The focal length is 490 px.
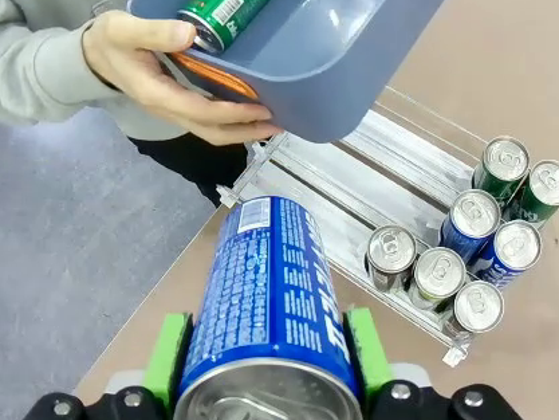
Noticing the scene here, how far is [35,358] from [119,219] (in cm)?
62.3

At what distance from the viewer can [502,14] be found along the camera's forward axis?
2.270 feet

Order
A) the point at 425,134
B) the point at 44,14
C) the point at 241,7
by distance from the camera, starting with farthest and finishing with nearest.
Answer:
the point at 425,134, the point at 44,14, the point at 241,7

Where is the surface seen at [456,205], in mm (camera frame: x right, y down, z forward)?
(179, -3, 467)

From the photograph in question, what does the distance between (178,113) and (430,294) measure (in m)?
0.297

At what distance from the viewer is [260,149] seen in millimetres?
673

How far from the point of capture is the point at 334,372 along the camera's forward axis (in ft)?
0.356

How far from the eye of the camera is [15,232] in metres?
1.777

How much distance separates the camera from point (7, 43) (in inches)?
15.48

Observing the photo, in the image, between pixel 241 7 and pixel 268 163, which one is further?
pixel 268 163

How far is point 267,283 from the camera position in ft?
0.452

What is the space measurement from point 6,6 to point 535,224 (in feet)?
2.028

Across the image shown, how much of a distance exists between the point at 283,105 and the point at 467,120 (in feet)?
1.400

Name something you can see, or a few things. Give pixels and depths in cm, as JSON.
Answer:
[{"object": "blue can", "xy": [260, 275], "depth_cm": 14.3}]

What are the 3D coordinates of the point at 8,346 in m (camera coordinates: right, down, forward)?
(-1.033, 0.538, 1.602)

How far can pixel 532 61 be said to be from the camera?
65.4cm

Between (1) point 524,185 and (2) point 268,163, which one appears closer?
(1) point 524,185

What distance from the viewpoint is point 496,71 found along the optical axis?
0.659m
